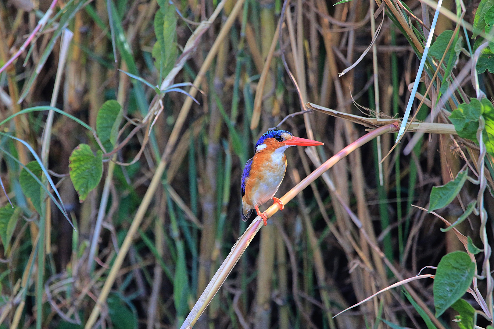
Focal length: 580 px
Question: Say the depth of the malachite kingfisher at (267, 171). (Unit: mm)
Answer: About 518 mm from the camera.

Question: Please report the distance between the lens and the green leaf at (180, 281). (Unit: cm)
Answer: Around 56.1 cm.

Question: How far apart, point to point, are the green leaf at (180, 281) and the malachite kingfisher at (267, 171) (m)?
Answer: Just about 0.143 m.

